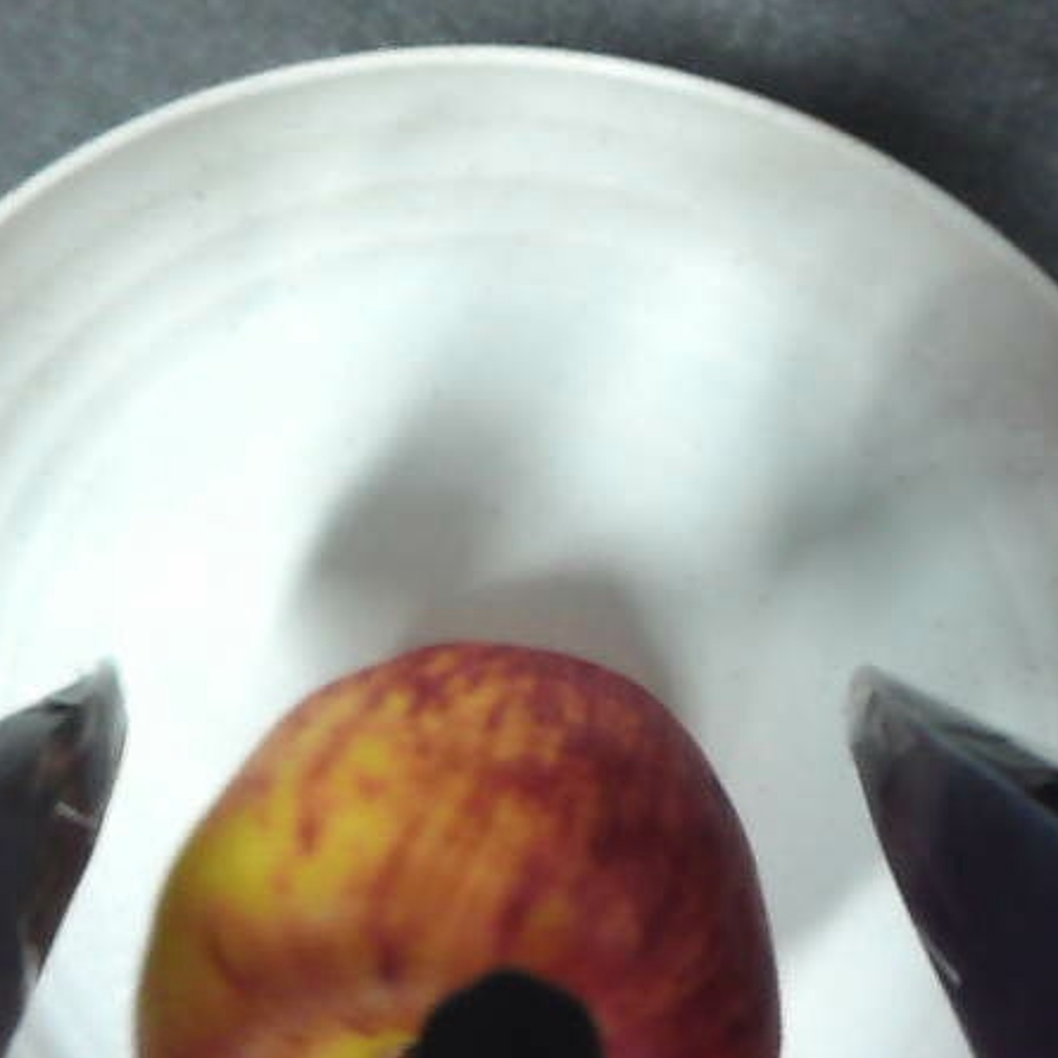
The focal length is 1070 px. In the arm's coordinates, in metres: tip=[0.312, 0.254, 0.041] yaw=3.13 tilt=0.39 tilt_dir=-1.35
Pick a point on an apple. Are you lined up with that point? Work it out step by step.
Apple: at (469, 864)
Where the gripper would land: (490, 698)
Offset right in the image ~ 0.001 m
Offset up in the image ~ -0.008 m
Image right, in the arm's axes = (cos(yaw), sin(yaw)) = (cos(3.13), sin(3.13)) = (-1.000, 0.012)
Image up, in the arm's axes = (-sin(yaw), cos(yaw)) = (-0.012, -1.000)
Move = offset right * image right + offset up * image up = 0.001 * (-1.000, 0.012) + (-0.008) * (-0.012, -1.000) = (-0.001, 0.008) m
New position = tip + move = (0.312, 0.254) + (-0.001, 0.008) = (0.311, 0.262) m
Length of the move = sqrt((-0.001)**2 + 0.008**2) = 0.008 m
Lined up (within 0.02 m)? 0.008 < 0.02, so yes
